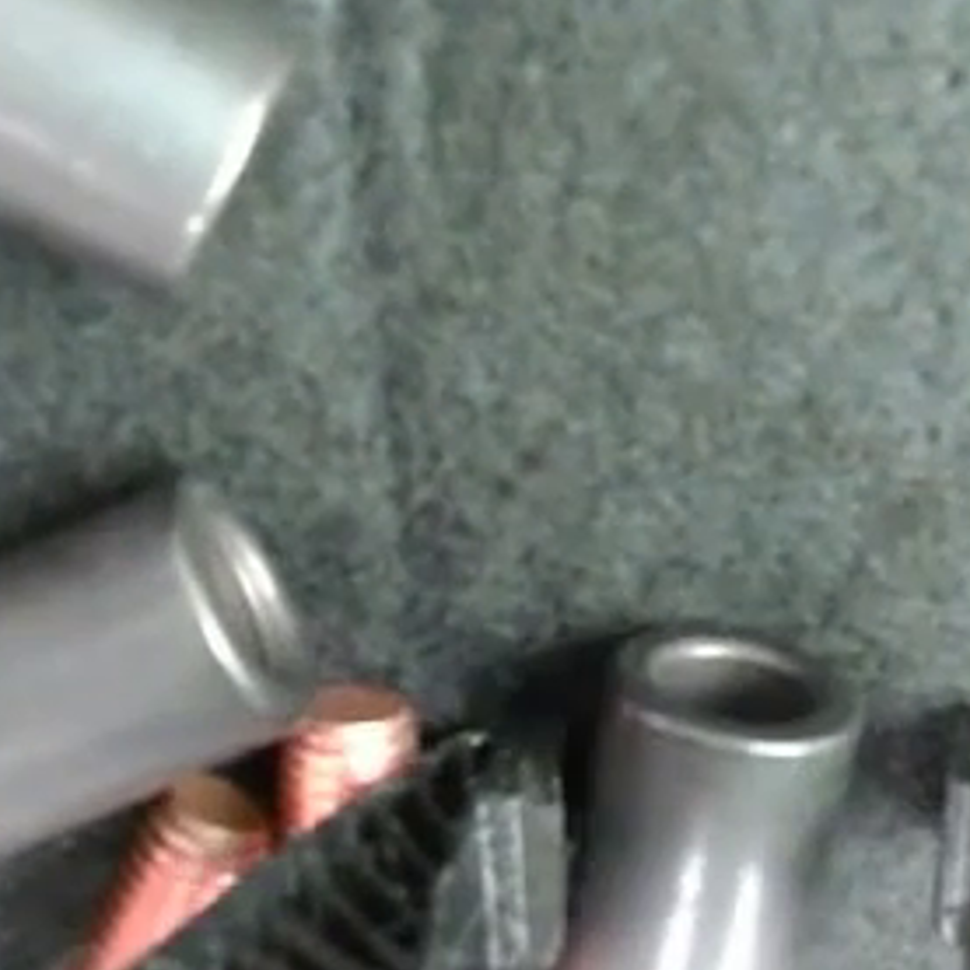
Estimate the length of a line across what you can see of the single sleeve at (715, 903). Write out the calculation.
Physical size ≈ 1.7 cm
Edge pixels: (575, 866), (795, 925)
Apparent size = √((795 − 575)² + (925 − 866)²) = 228 px
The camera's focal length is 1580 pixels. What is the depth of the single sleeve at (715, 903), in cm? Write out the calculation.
Distance from the camera = focal length × physical size / apparent size = 1580 × 1.7 / 228 = 11.8 cm
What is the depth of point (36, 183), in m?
0.09
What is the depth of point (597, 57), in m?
0.10
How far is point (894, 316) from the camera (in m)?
0.11
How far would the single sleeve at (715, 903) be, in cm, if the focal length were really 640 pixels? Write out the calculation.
Distance from the camera = focal length × physical size / apparent size = 640 × 1.7 / 228 = 4.8 cm
